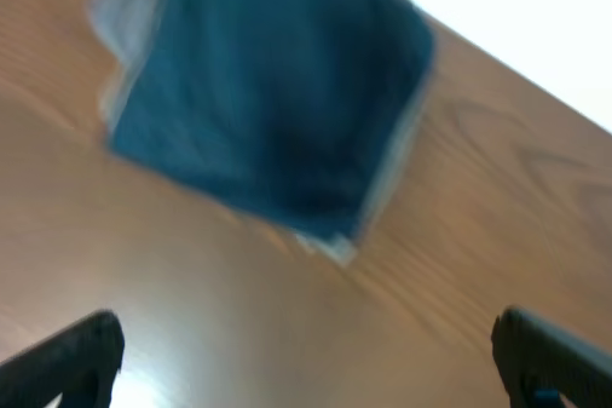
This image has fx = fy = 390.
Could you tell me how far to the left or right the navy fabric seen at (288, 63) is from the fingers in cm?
left: 1.9 cm
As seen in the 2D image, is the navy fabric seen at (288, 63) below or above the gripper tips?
above
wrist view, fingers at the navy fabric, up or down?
up
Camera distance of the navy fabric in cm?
36.5 cm
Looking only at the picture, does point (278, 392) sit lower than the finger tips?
yes
